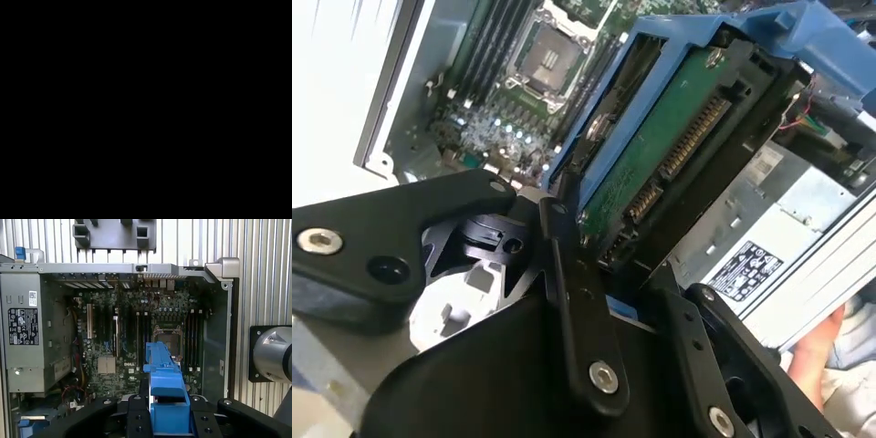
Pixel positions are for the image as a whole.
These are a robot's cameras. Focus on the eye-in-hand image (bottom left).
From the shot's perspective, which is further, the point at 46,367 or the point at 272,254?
the point at 272,254

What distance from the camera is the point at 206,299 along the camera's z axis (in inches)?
17.81

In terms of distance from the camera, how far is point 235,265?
0.314 m

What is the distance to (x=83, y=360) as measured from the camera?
0.464 m

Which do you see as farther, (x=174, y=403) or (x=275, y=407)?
(x=275, y=407)

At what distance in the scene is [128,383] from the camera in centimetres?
47.9

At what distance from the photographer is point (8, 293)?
0.307 meters

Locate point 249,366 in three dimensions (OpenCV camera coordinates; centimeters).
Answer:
(29.5, 10.0, 51.1)

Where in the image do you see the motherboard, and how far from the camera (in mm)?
(150, 333), 465 mm

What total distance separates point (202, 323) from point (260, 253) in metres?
0.251

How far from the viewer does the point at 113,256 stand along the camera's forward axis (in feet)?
1.543

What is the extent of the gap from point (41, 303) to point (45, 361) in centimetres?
10.2

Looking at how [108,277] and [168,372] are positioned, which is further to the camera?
[108,277]

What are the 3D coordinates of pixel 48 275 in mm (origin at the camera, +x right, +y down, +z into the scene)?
(-171, -98, 314)

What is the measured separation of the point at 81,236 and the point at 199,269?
0.289 m

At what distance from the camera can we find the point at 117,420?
0.105 m

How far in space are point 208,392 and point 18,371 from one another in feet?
1.337

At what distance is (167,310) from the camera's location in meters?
0.463
